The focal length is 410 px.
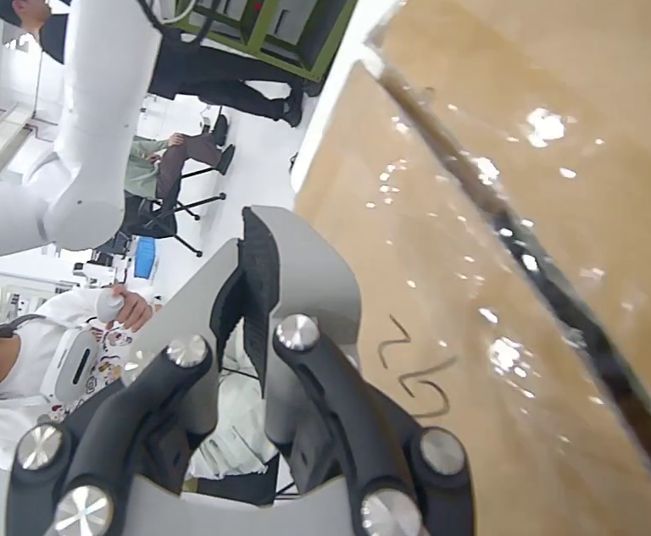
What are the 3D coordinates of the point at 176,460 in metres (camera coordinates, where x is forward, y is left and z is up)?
(0.080, 0.031, -0.039)

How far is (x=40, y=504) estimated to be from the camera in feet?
0.19

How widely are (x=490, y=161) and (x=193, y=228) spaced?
349.7 cm

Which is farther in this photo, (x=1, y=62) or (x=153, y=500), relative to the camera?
(x=1, y=62)

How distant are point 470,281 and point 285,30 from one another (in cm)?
192.8

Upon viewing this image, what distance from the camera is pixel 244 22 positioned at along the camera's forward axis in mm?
1647

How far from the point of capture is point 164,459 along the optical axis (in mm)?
75

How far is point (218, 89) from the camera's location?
1.83 meters

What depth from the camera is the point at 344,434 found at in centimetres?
7.0

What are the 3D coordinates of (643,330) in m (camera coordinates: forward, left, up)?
(0.106, -0.074, -0.015)

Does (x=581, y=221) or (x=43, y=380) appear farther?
(x=43, y=380)

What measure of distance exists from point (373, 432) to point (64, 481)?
0.167ft

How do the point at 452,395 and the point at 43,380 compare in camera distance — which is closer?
the point at 452,395

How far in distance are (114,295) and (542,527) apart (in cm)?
84.8

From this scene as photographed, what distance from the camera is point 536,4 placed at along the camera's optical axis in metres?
0.14

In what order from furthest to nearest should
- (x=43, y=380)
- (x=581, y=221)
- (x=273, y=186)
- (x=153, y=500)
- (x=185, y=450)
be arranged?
(x=273, y=186) → (x=43, y=380) → (x=581, y=221) → (x=185, y=450) → (x=153, y=500)

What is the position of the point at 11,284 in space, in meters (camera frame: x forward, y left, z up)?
(3.872, 3.422, -0.202)

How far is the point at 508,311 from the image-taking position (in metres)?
0.14

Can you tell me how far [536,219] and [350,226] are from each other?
10.4cm

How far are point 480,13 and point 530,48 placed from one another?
0.03m

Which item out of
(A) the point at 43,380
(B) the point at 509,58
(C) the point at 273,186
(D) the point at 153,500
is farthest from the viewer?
(C) the point at 273,186

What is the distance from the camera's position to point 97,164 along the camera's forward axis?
16.27 inches

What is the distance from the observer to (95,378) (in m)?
0.74
